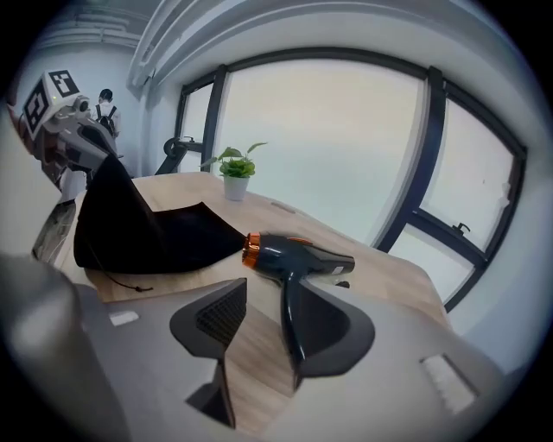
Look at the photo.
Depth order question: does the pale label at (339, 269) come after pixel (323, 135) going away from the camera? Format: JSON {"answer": false}
